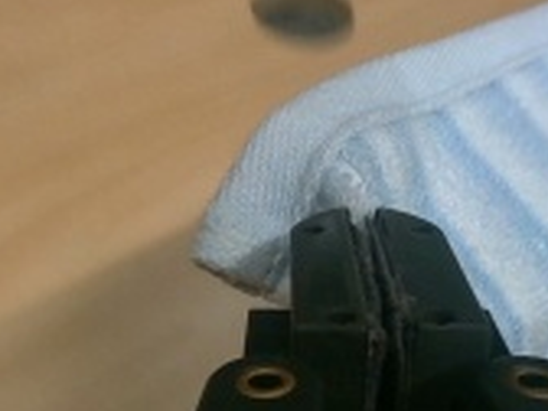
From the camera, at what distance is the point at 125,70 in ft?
0.966

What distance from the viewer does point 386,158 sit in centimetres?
14.3

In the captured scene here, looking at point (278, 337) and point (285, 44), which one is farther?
point (285, 44)

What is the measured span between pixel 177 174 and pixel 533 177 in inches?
5.71

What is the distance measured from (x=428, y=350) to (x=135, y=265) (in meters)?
0.176

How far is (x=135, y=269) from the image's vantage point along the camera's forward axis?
0.241m

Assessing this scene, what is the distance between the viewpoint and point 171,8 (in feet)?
1.051

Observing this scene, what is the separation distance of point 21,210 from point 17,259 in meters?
0.020

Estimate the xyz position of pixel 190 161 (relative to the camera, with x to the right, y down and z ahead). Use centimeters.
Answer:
(-3.1, -1.6, 27.1)

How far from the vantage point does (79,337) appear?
22.4 centimetres

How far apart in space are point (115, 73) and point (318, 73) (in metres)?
0.085

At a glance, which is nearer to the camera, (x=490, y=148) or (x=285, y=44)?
(x=490, y=148)

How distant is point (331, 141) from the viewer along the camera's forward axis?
0.138 m

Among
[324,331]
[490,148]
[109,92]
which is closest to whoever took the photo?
[324,331]

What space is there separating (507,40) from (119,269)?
142 millimetres

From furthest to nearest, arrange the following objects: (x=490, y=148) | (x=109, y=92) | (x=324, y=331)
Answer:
(x=109, y=92), (x=490, y=148), (x=324, y=331)

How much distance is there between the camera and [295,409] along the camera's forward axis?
6.9 cm

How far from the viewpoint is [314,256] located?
9.8cm

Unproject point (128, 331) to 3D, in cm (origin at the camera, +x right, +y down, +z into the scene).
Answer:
(-4.6, 4.1, 22.7)

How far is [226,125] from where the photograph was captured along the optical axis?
0.931 feet

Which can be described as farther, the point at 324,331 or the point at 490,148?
the point at 490,148

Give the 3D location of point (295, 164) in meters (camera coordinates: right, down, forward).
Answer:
(0.004, -0.008, 0.138)
